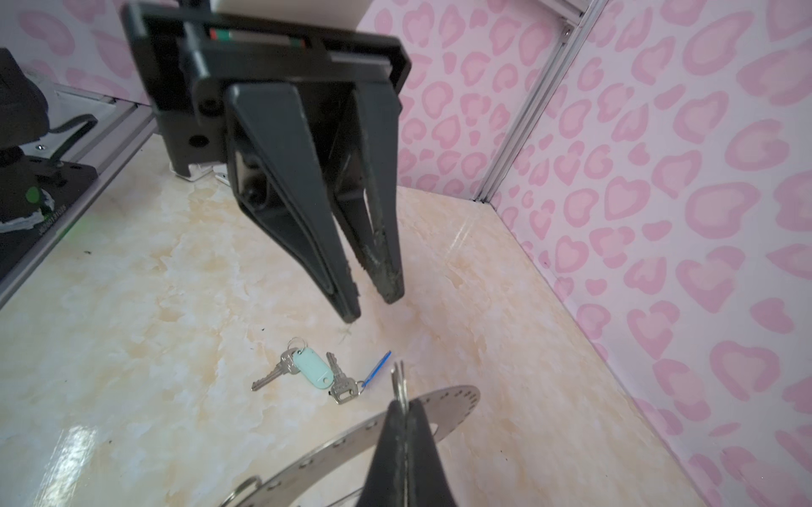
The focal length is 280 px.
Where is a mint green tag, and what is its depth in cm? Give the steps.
Pixel: (314, 368)
Edge pixels: (297, 351), (330, 385)
Span in pixels = √((330 - 297)² + (385 - 351)²) = 47 px
Real span ≈ 4.8 cm
Depth = focal length · real span / span in pixels = 280 · 4.8 / 47 = 28.6 cm
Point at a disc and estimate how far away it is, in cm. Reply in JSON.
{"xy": [455, 396], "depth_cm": 14.8}
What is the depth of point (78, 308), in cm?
25.8
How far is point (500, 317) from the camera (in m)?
0.45
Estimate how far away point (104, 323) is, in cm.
25.6
